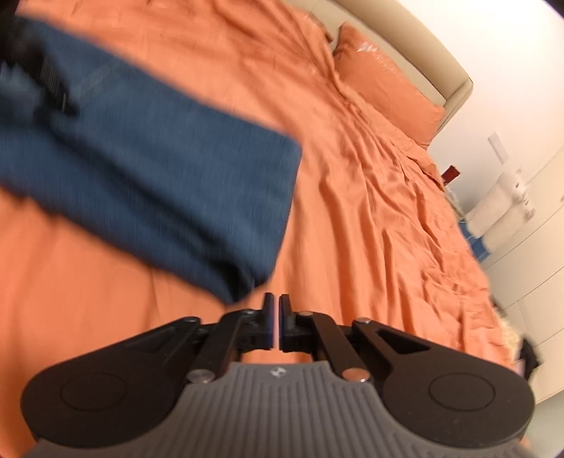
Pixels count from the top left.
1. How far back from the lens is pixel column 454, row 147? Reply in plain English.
Pixel column 454, row 147 is at a depth of 1.391 metres.
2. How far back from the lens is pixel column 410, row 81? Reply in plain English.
Pixel column 410, row 81 is at a depth of 0.975 metres.
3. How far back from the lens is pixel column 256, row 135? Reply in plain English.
Pixel column 256, row 135 is at a depth of 0.269 metres.
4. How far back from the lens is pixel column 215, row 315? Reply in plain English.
Pixel column 215, row 315 is at a depth of 0.156 metres.
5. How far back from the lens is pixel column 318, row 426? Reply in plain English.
Pixel column 318, row 426 is at a depth of 0.041 metres.
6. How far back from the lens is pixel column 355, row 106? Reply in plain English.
Pixel column 355, row 106 is at a depth of 0.725 metres.
